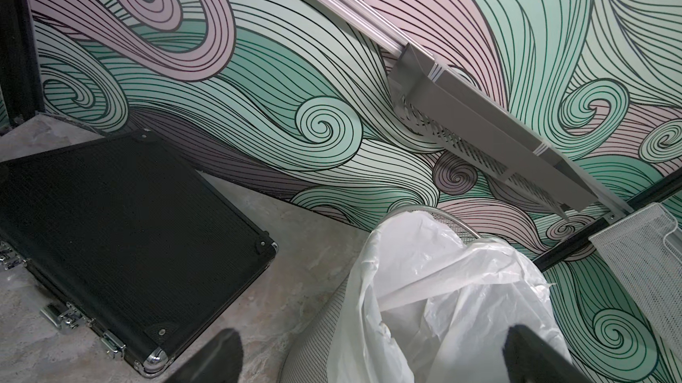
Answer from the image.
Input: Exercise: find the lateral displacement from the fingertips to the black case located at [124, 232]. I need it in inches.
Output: My estimate is 12.5 in left.
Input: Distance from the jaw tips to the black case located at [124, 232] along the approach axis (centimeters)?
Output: Looks like 21.7 cm.
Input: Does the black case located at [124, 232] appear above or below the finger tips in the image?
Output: The black case located at [124, 232] appears above the finger tips in the image.
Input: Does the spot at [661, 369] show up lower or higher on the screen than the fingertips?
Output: The spot at [661, 369] is lower in the picture.
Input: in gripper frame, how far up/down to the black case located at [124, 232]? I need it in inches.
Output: It's 4.7 in down.
